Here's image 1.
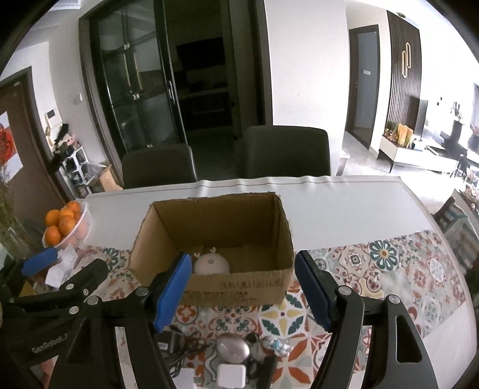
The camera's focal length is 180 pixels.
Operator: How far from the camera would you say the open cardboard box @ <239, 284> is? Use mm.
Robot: 223mm
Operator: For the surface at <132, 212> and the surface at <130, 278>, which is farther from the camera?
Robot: the surface at <132, 212>
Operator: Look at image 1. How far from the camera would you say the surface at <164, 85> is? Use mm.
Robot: 1142mm
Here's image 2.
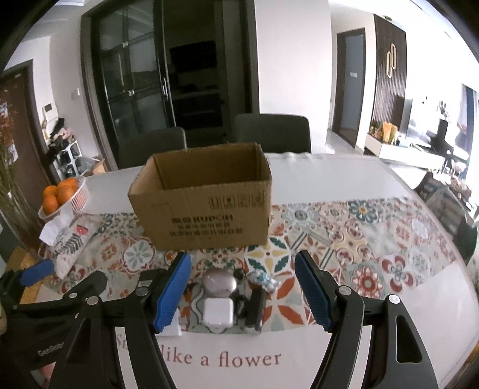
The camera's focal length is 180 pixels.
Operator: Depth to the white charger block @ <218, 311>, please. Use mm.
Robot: 234mm
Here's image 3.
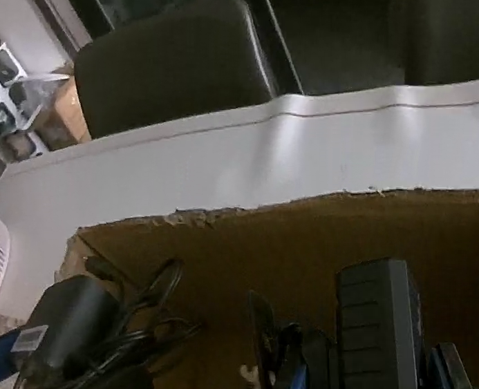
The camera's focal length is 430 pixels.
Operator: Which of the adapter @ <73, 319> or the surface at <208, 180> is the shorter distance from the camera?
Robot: the adapter @ <73, 319>
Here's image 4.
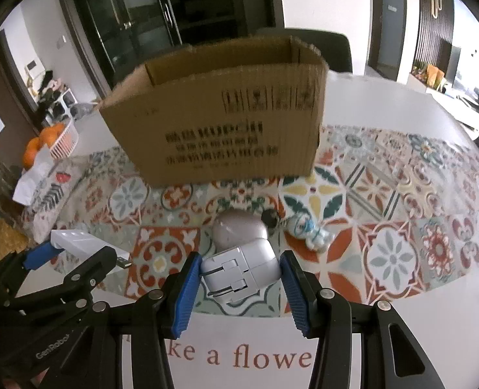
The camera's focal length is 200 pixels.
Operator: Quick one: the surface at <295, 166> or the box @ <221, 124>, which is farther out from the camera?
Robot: the surface at <295, 166>
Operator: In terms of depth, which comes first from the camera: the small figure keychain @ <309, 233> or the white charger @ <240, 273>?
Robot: the white charger
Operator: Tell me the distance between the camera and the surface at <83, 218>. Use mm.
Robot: 278mm
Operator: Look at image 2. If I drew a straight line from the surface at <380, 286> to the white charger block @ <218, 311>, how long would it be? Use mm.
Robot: 297mm
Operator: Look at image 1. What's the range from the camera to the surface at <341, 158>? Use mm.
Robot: 1665mm
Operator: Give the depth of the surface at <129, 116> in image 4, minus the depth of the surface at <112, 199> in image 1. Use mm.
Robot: -447mm
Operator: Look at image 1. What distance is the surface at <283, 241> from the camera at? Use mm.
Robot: 282mm
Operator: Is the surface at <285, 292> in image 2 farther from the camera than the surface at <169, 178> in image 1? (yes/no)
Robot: no
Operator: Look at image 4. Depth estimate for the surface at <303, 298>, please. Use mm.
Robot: 71mm
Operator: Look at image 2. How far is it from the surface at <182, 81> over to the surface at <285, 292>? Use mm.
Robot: 2702mm
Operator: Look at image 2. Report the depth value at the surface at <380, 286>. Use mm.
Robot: 253mm
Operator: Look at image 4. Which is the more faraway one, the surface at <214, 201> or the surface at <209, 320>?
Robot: the surface at <214, 201>
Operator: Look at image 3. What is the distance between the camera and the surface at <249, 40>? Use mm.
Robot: 516mm
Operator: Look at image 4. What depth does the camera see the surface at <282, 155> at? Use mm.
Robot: 222mm
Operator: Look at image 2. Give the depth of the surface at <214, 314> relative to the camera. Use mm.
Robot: 231mm
